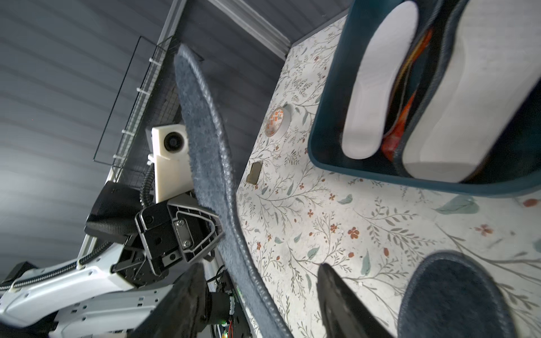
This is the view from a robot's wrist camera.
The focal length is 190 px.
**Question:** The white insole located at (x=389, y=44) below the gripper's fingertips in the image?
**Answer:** No.

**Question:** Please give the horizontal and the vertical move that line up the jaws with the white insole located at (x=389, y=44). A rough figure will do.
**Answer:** Right by 179 millimetres, up by 112 millimetres.

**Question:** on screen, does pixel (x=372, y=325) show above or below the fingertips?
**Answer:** Below.

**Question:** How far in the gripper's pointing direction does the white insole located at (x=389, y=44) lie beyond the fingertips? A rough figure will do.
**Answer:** 250 millimetres.

